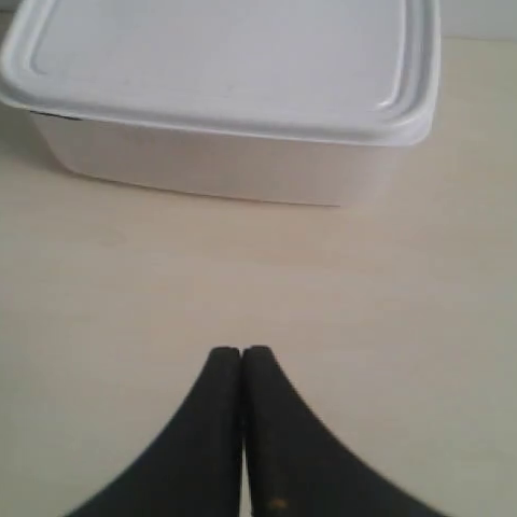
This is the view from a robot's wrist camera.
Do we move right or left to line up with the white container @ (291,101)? Right.
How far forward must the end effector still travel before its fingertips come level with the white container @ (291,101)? 5.4 in.
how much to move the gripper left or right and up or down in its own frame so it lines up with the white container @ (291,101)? Right: 1.0 in, up: 1.9 in.
